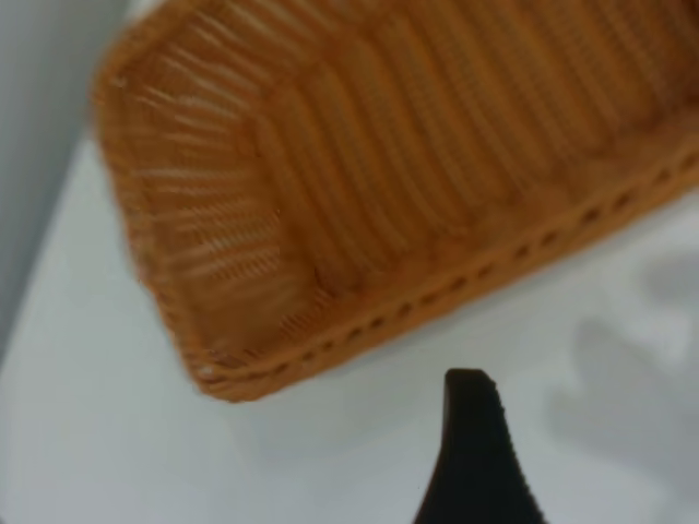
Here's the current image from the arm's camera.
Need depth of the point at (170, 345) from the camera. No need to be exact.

17 inches

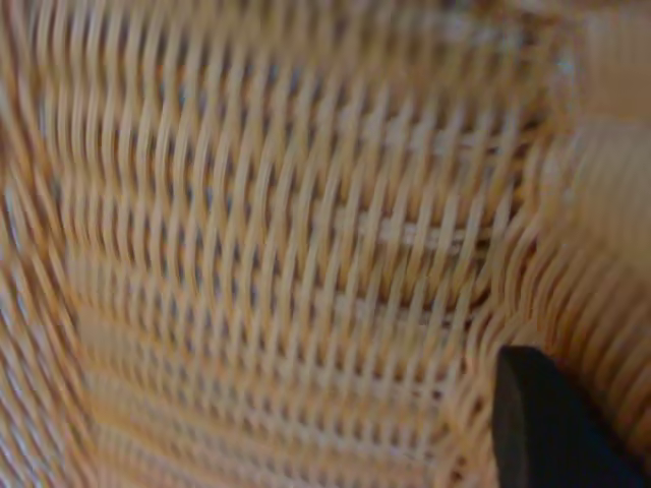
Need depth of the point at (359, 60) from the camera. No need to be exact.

5 inches

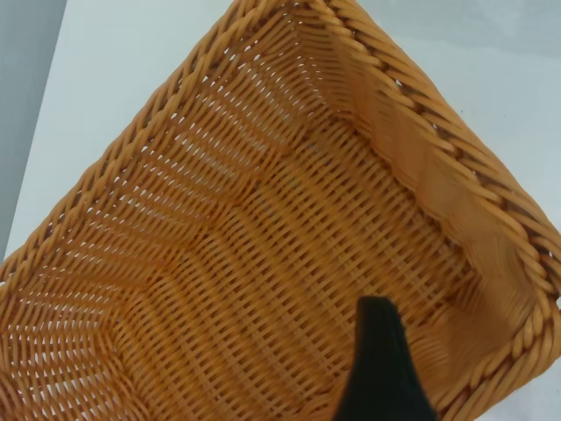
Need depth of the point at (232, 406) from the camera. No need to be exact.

13 inches

